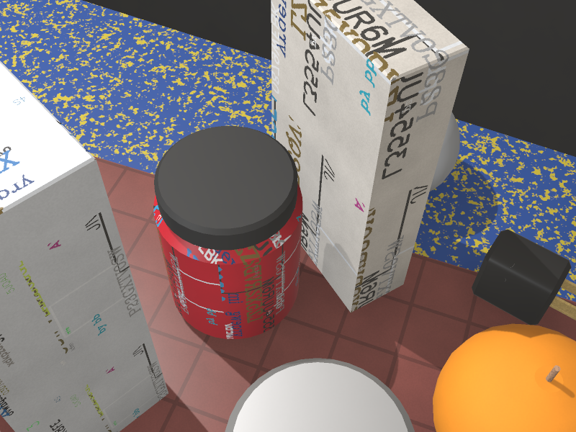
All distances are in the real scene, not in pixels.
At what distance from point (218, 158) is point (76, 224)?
10.5 cm

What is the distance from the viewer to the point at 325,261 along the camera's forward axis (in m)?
0.376

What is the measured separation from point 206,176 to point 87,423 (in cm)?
12.2

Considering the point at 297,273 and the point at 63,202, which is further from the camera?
the point at 297,273

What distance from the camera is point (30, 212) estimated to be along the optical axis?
0.201 metres

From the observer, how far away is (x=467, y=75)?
757mm

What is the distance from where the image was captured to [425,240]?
407mm

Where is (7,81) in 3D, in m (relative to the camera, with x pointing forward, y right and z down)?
(0.225, -0.091, -0.044)

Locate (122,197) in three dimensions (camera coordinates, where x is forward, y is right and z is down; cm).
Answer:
(42.2, -10.1, -1.1)

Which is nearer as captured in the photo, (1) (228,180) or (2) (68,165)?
(2) (68,165)

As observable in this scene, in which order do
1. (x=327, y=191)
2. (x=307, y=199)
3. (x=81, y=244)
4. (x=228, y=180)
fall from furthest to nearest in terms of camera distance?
1. (x=307, y=199)
2. (x=327, y=191)
3. (x=228, y=180)
4. (x=81, y=244)

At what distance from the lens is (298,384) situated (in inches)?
12.35

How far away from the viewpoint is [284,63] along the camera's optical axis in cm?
31.7

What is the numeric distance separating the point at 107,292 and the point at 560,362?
7.19 inches

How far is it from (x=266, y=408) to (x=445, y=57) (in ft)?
0.548

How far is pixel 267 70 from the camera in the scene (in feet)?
1.624

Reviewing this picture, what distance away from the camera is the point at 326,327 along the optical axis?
37.1 centimetres
